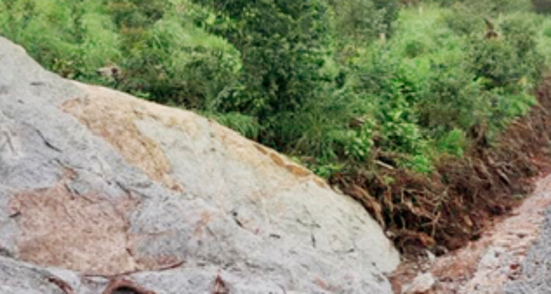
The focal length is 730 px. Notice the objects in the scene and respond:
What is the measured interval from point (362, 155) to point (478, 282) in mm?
2945

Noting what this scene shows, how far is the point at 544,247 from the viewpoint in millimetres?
10572

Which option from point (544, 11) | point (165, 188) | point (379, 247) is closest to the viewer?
point (165, 188)

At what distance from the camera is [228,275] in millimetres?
7586

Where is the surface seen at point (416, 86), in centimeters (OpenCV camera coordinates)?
(283, -122, 1460)

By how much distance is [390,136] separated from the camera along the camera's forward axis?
12625mm

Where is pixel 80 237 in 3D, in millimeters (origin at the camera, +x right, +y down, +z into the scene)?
(-1944, 905, 7301)

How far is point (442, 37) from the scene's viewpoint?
22.5 meters

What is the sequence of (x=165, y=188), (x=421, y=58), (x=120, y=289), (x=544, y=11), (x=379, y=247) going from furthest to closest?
(x=544, y=11) → (x=421, y=58) → (x=379, y=247) → (x=165, y=188) → (x=120, y=289)

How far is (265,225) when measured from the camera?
8.80 meters

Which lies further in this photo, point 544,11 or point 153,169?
point 544,11

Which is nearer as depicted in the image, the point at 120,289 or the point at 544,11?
the point at 120,289

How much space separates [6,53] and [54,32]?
444cm

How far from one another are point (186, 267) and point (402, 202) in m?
4.62

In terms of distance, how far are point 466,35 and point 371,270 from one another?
12.8m

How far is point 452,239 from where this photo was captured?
1141cm

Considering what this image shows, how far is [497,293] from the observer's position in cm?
882

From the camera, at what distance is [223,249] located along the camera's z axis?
7.89 meters

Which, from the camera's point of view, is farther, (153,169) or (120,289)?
(153,169)

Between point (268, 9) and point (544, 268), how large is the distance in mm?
5176

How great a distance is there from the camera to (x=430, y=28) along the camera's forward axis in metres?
23.3

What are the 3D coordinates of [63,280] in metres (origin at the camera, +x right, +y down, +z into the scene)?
(-1.95, 1.23, 6.72)

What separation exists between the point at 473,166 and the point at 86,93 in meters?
7.92
